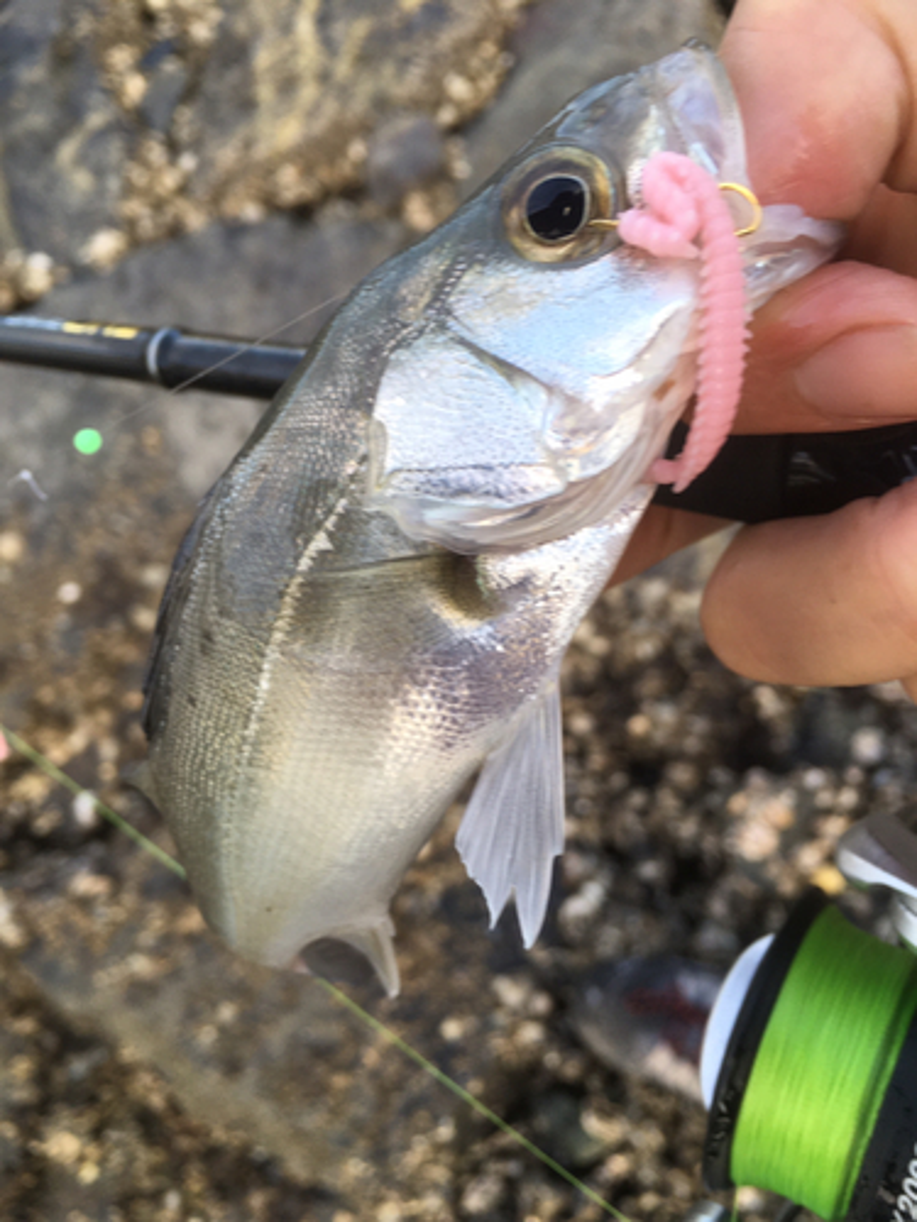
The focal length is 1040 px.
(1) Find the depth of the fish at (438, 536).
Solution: ~13.5 centimeters.
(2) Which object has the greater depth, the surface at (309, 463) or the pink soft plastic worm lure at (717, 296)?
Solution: The surface at (309, 463).
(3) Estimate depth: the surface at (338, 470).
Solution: ~13.8 centimeters.
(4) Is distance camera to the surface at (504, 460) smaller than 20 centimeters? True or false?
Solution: True.
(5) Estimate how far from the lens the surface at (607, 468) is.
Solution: ~12.7 centimeters.
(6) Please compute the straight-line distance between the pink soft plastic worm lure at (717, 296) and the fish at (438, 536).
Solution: ~4.5 centimeters.
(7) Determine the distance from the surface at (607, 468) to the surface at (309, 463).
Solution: ~4.1 centimeters.
